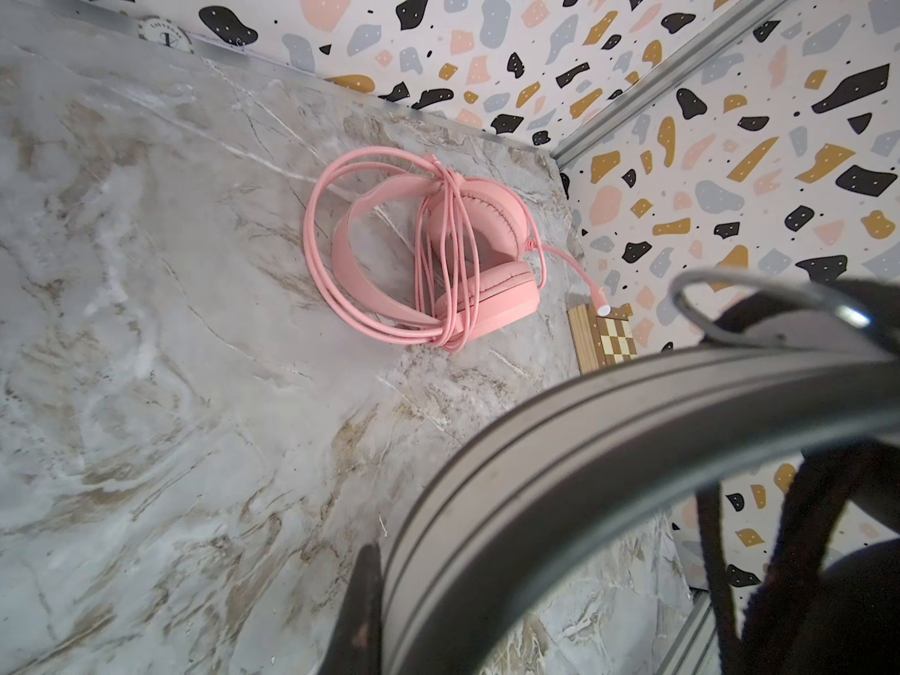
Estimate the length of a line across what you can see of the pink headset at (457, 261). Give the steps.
Physical size ~ 15.9 cm
Edge pixels: (442, 346), (472, 178)
Size in the image = sqrt((472 - 442)**2 + (346 - 178)**2) = 171 px
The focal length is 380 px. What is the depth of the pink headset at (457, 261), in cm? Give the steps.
Distance = focal length * physical size / size in the image = 380 * 15.9 / 171 = 35.3 cm
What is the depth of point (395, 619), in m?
0.061
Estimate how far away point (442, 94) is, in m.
0.489
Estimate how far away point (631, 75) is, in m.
0.554
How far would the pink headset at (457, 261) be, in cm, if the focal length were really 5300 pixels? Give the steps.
Distance = focal length * physical size / size in the image = 5300 * 15.9 / 171 = 492.8 cm
